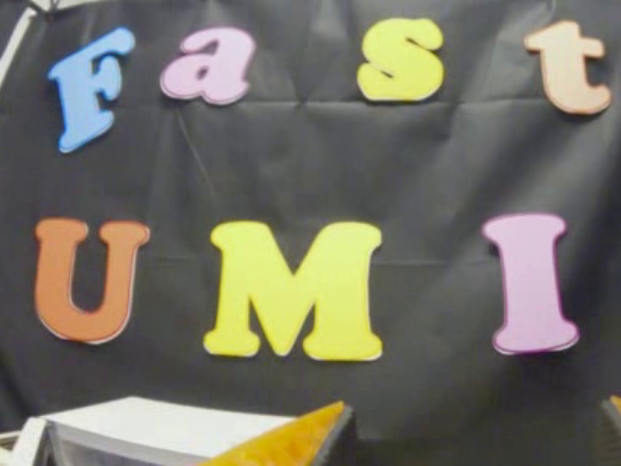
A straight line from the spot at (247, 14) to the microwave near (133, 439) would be 42 inches long.
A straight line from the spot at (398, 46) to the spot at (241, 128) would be 16 inches long.
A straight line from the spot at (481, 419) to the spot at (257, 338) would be 18 inches long.
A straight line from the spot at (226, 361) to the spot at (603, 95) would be 40 inches long.
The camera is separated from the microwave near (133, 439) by 24 inches.
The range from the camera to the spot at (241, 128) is 41 inches.
